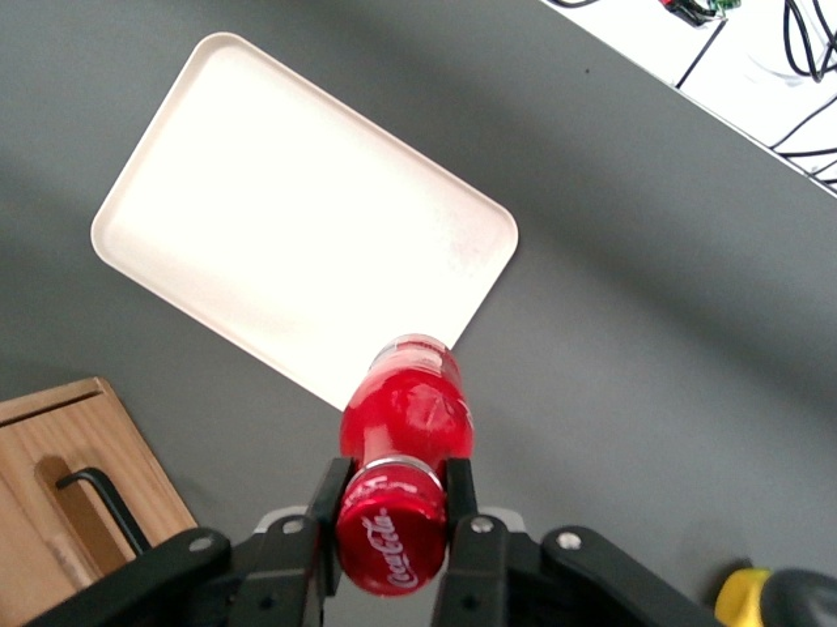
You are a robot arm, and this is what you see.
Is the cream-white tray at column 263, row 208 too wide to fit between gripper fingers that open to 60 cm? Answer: no
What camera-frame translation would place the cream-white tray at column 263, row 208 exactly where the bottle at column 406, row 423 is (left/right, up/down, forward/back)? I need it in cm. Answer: right 16.1 cm, then down 14.3 cm, then back 36.4 cm
